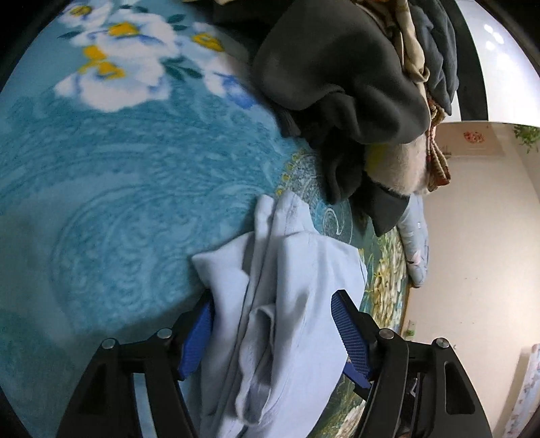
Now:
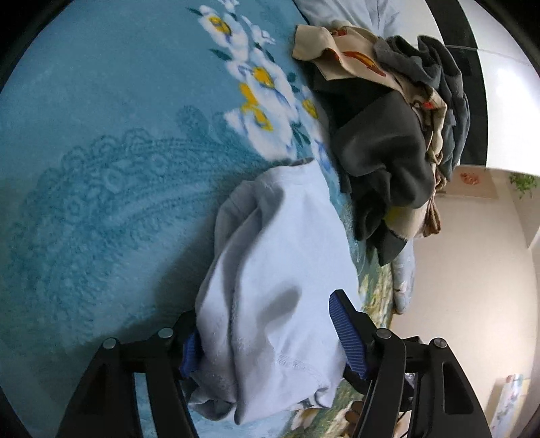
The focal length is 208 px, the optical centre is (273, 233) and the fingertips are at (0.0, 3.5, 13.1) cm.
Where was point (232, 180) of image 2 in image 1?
[52, 151]
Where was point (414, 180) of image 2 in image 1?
[391, 101]
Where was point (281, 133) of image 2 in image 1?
[140, 75]
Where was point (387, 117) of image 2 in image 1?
[314, 17]
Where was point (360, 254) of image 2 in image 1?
[342, 223]
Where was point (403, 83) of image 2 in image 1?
out of view
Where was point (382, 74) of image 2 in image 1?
out of view
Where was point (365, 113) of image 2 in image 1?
[281, 23]
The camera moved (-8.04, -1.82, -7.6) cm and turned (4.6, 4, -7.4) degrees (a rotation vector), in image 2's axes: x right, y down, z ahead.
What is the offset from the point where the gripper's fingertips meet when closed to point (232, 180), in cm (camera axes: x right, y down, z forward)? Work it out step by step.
Match in image 1: (52, 151)
Lens distortion: too large to triangulate
Depth ≈ 12.2 cm
Right of the camera ≈ -2.6 cm
Down from the camera ≈ -3.3 cm
From the fingertips = (right, down, depth) - fingertips = (-2.6, -3.3, 12.2) - (0.0, 3.5, 13.1) = (-2.6, -6.8, -0.9) cm
Between the fingers? no
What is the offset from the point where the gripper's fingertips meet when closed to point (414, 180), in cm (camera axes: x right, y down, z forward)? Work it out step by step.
Match in image 1: (391, 101)
Lens distortion: too large to triangulate
Depth ≈ 20.3 cm
Right of the camera ≈ 16.9 cm
Down from the camera ≈ -6.5 cm
From the fingertips = (right, down, depth) - fingertips = (16.9, -6.5, 20.3) - (0.0, 3.5, 13.1) = (16.9, -10.0, 7.2) cm
Between the fingers? no
